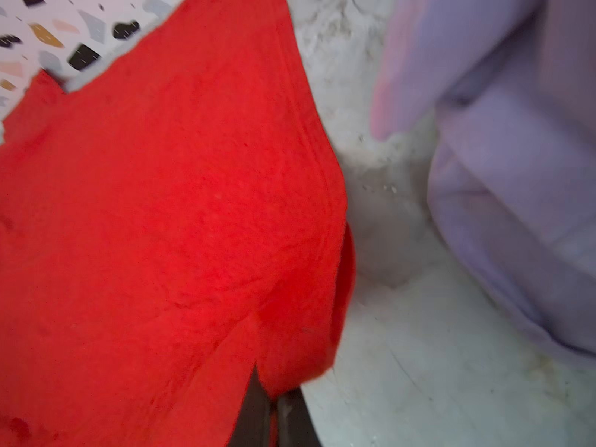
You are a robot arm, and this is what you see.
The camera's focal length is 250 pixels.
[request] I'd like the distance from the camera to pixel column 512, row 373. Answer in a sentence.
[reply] From where the picture was taken, pixel column 512, row 373 is about 14.2 centimeters away.
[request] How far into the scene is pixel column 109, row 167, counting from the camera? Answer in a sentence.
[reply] The distance between the lens and pixel column 109, row 167 is 29.3 centimeters.
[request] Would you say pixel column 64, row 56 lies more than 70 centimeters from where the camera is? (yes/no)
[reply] no
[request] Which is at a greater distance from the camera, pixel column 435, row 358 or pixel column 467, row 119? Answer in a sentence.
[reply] Comparing pixel column 467, row 119 and pixel column 435, row 358, the more distant object is pixel column 435, row 358.
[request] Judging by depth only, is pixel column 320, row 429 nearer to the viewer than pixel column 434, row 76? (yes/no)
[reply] no
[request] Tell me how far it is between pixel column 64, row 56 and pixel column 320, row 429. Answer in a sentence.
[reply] Pixel column 64, row 56 and pixel column 320, row 429 sit about 60.8 centimeters from each other.
